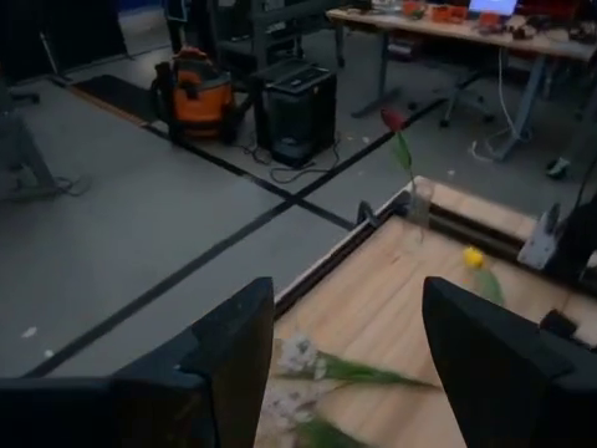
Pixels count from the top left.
The spot at (495, 412) is how far from the camera? Answer: 0.2 ft
Figure out whether the spot at (87, 357) or the spot at (187, 30) is nearer the camera. Answer: the spot at (87, 357)
how far away is the spot at (24, 265) from the camera in this shot Answer: 6.8 ft
What is the depth value of the spot at (198, 24)? Answer: 12.2 ft
Is the spot at (214, 244) at less than 5 ft from the camera? Answer: no
What's the straight distance from the spot at (87, 357) over to the spot at (187, 30)? Answer: 10.6 ft
Find the distance between the spot at (580, 127) and the spot at (24, 265). Answer: 11.7 ft
